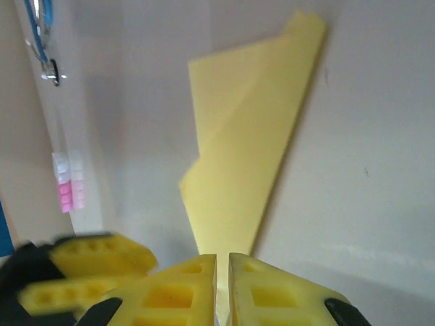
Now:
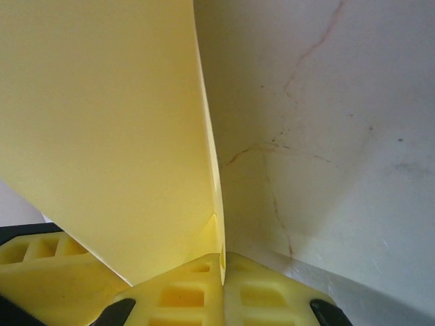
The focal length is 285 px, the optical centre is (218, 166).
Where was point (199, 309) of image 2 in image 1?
on the gripper
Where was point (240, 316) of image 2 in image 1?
on the gripper
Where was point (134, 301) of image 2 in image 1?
on the gripper
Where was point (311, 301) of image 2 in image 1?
on the gripper
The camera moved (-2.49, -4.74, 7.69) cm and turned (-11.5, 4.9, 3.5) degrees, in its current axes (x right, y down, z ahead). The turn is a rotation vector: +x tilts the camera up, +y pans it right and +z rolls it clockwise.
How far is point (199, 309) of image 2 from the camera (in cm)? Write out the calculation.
Same point in image 1: it moves with the camera, so can't triangulate
Depth by eye ≈ 6.0 cm
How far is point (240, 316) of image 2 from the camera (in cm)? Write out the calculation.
Same point in image 1: it moves with the camera, so can't triangulate
Depth by eye ≈ 5.8 cm
